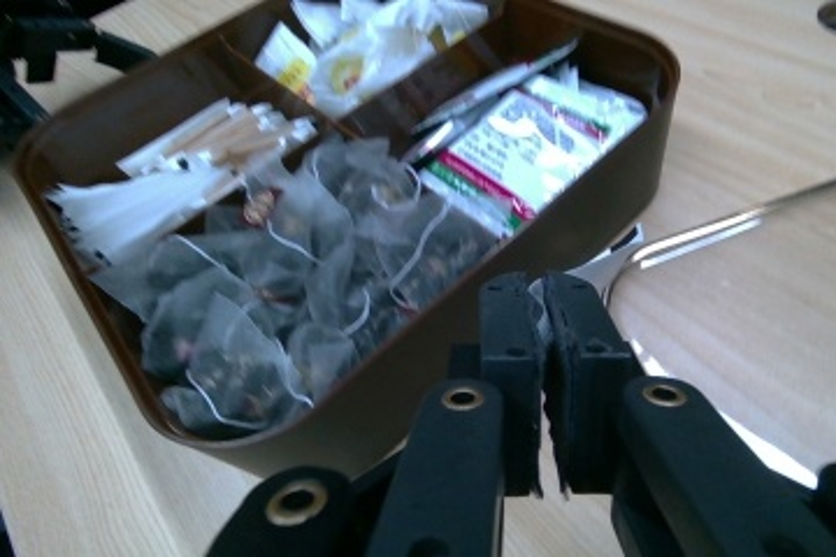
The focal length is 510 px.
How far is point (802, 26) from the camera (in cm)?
32.3
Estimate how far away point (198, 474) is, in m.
0.210
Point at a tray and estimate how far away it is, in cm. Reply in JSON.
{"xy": [342, 435], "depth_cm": 16.9}
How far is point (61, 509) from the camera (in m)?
0.210
